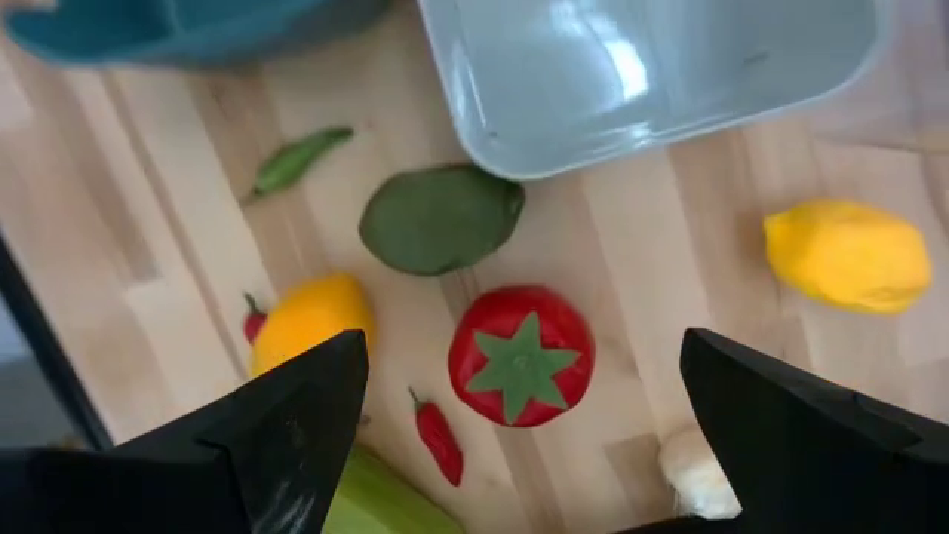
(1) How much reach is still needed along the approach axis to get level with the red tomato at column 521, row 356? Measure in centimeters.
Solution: 7.9 cm.
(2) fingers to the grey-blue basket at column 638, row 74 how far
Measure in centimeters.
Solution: 17.0 cm.
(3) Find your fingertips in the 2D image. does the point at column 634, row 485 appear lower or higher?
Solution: Lower.
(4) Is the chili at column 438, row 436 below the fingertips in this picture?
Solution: Yes.
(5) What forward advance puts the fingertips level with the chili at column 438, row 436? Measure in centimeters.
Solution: 12.0 cm.
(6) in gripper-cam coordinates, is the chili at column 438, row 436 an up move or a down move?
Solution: Down.
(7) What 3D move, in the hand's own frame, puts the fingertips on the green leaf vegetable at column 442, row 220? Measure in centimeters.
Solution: Left by 2.7 cm, up by 0.3 cm, forward by 10.4 cm.
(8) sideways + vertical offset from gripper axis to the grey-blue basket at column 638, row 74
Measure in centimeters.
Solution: Right by 6.3 cm, up by 6.2 cm.
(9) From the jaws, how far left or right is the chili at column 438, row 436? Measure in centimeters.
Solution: Left by 3.4 cm.
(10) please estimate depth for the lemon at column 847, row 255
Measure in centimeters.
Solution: 20.2 cm.
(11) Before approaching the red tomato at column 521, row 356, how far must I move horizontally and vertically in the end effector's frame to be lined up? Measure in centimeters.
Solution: Right by 0.6 cm, down by 4.9 cm.
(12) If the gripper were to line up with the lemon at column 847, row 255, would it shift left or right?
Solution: Right.
